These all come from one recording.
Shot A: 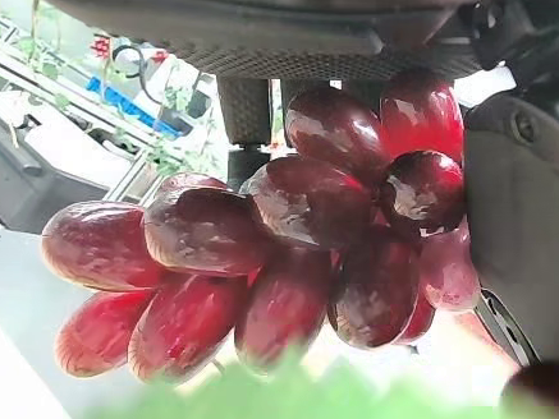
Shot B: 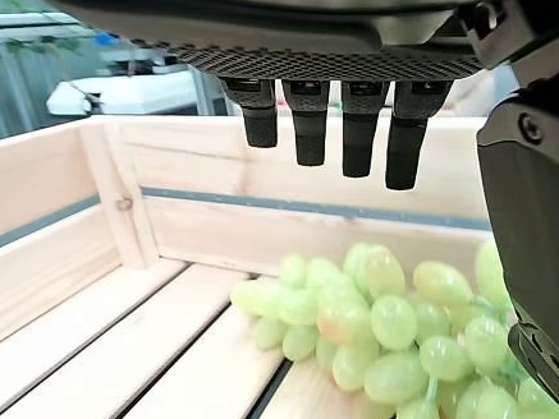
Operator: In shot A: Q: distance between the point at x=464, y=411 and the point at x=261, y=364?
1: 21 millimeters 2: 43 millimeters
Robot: 2
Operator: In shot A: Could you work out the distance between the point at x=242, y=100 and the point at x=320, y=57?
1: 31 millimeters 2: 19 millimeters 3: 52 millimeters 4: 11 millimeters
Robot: 3
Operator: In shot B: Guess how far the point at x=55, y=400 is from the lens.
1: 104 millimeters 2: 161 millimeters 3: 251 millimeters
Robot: 3
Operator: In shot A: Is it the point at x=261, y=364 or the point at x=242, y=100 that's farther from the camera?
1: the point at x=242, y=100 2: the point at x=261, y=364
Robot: 1
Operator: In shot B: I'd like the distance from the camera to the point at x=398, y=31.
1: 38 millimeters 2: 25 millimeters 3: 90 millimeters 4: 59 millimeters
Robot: 4
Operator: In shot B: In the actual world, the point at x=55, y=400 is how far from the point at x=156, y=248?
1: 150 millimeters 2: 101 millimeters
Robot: 1
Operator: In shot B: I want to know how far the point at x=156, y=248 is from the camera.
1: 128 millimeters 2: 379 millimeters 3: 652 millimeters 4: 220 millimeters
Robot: 2
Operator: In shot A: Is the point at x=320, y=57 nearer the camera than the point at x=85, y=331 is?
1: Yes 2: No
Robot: 1
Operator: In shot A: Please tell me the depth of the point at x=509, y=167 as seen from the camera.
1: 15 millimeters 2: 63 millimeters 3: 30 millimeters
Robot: 2
